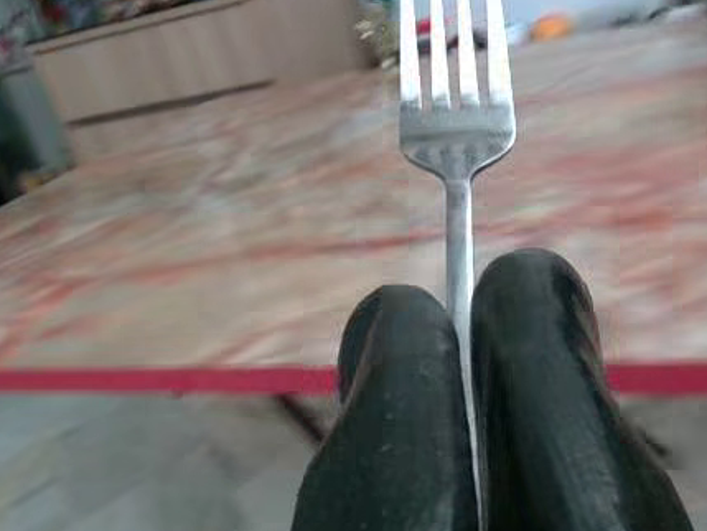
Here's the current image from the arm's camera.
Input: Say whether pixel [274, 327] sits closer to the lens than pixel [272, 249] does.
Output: yes
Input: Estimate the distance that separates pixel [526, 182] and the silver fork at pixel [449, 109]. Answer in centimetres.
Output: about 38.6 centimeters
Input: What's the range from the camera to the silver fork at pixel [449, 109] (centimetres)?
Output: about 13.3 centimeters
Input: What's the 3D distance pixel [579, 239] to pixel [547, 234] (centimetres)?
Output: about 2.3 centimeters
